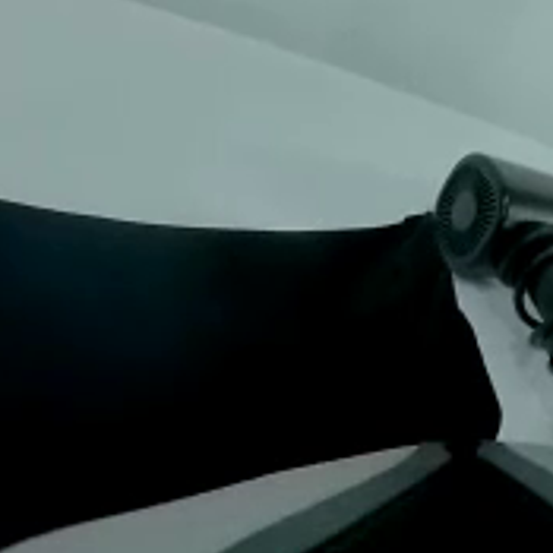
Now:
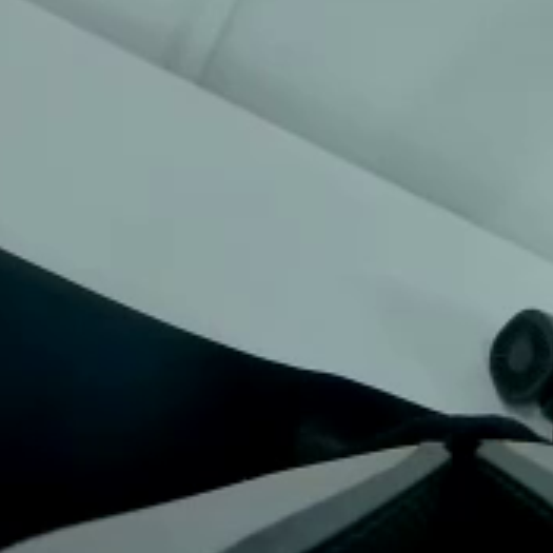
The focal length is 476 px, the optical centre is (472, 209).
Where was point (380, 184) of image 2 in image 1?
[308, 65]
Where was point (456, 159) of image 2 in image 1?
[397, 33]
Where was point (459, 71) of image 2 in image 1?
out of view
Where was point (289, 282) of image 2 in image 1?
[175, 159]
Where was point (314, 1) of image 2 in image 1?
out of view
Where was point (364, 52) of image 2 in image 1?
out of view
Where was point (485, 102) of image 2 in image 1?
out of view
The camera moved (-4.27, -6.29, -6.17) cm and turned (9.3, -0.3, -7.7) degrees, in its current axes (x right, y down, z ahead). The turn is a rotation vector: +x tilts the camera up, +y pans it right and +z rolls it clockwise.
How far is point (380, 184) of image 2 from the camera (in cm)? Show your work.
Same point in image 1: (308, 65)
Lens distortion: too large to triangulate
Depth ≈ 54.3 cm
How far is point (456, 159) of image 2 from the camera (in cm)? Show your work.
Same point in image 1: (397, 33)
Lens distortion: too large to triangulate
Depth ≈ 64.5 cm
